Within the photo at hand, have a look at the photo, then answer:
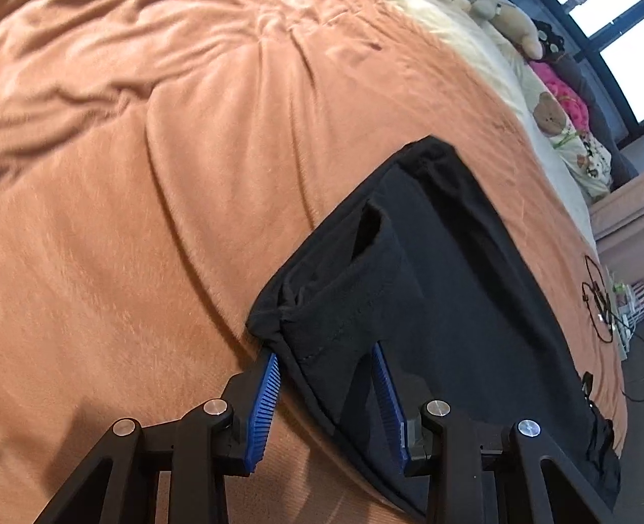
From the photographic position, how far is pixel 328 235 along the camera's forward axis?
0.16m

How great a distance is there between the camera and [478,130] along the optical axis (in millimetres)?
407

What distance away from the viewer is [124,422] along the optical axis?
63mm

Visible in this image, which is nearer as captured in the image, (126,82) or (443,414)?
(443,414)

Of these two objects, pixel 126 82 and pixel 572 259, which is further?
pixel 572 259

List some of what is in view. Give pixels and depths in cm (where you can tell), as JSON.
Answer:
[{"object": "window", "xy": [616, 32]}, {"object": "pants", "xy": [337, 316], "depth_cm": 13.9}]

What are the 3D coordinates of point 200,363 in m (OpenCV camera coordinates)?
(-0.052, 0.043, 0.122)

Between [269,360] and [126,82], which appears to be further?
[126,82]

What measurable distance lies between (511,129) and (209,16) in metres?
0.59

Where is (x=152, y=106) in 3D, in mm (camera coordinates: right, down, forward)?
(-106, -98, 157)

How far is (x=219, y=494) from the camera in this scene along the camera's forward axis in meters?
0.05

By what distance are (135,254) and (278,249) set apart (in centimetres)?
7.6

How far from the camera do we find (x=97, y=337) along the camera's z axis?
0.325 ft

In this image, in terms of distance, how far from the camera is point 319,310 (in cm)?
13.5

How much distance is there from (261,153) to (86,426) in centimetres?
17.5

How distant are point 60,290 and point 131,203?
0.06 meters

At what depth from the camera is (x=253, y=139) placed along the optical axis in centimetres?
18.6

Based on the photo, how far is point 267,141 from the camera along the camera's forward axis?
0.19 metres
